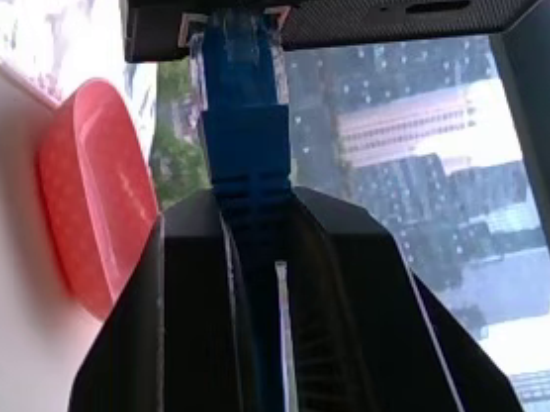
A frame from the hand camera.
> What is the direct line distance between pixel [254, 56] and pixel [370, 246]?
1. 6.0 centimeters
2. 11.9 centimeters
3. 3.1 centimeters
3
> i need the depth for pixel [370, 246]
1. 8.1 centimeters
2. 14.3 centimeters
1
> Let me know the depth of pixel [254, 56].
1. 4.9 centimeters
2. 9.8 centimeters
2
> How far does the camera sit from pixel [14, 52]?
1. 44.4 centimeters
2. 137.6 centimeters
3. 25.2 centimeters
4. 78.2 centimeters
1
